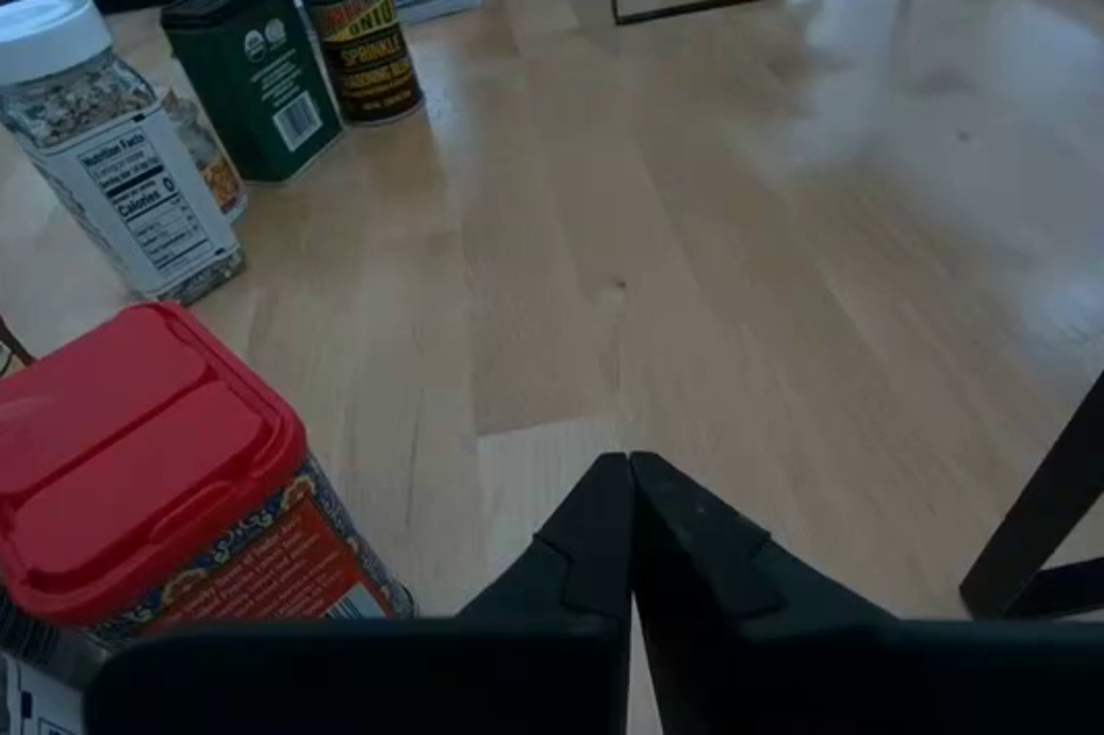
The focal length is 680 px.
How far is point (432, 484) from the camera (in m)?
0.20
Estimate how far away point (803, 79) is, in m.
0.35
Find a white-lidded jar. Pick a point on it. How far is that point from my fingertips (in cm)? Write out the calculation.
Where the fingertips would meet: at (631, 480), depth ≈ 10.9 cm
White-lidded jar: at (85, 116), depth ≈ 22.3 cm
Forward = object depth - fingertip depth = 22.3 - 10.9 = 11.4 cm
Right of the fingertips ≈ -17.1 cm
Down from the fingertips ≈ -10.2 cm
Total distance = sqrt(forward^2 + right^2 + down^2) = sqrt(11.4^2 + (-17.1)^2 + (-10.2)^2) = 22.9 cm
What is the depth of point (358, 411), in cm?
22.7
